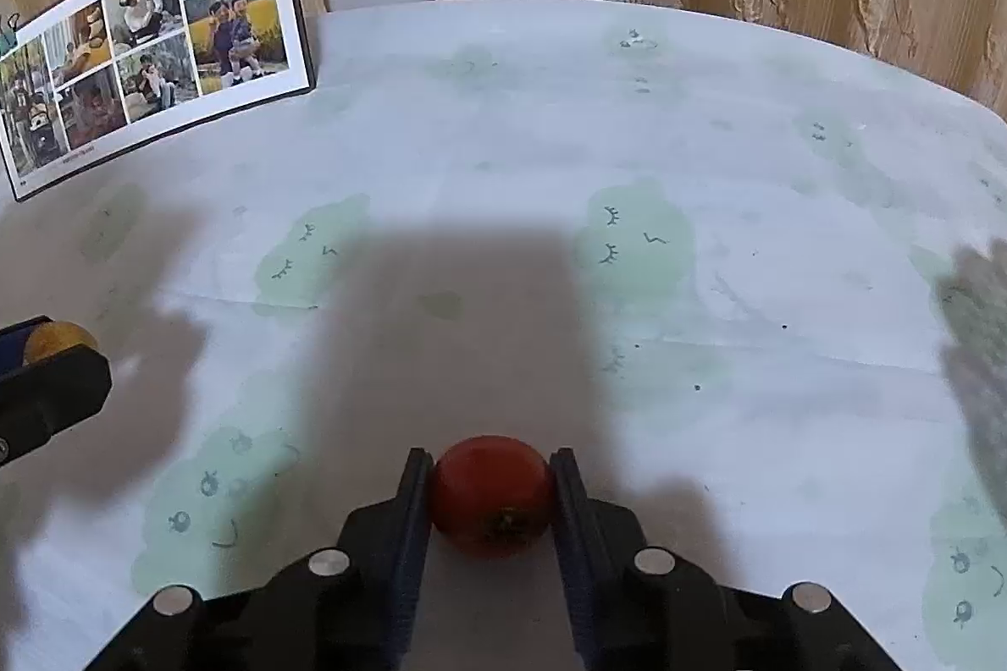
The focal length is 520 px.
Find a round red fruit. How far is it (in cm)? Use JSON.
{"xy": [492, 495], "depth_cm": 10.4}
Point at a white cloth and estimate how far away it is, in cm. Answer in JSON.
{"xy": [492, 161], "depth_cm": 22.4}
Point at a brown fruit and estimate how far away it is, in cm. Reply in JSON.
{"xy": [54, 339], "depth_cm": 10.2}
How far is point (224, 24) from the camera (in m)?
0.274
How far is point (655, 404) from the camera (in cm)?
13.9
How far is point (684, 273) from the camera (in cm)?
17.0
